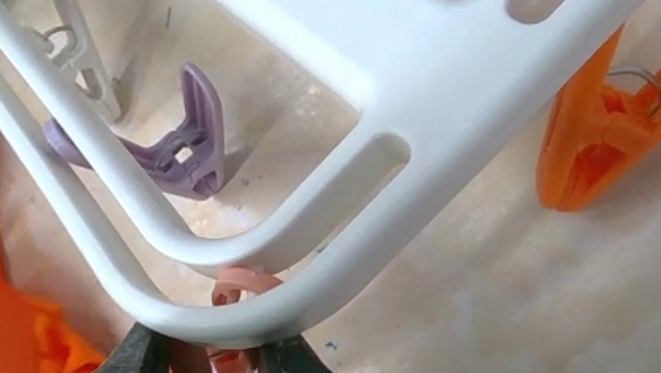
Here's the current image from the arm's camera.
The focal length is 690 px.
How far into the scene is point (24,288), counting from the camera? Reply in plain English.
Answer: Somewhere near 25.3 centimetres.
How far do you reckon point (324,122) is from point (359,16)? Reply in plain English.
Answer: Around 7.7 centimetres.
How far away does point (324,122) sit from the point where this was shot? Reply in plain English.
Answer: It's about 20.3 centimetres away.
